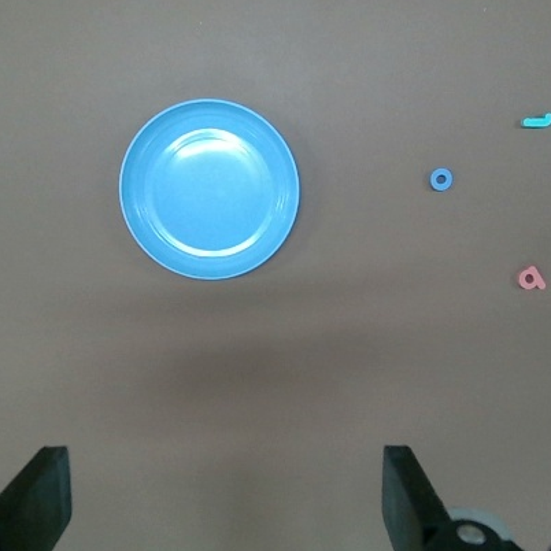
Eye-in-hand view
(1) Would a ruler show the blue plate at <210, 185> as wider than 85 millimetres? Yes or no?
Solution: yes
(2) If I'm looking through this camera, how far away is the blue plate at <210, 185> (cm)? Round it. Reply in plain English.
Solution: Seen from the camera, the blue plate at <210, 185> lies at a depth of 60 centimetres.
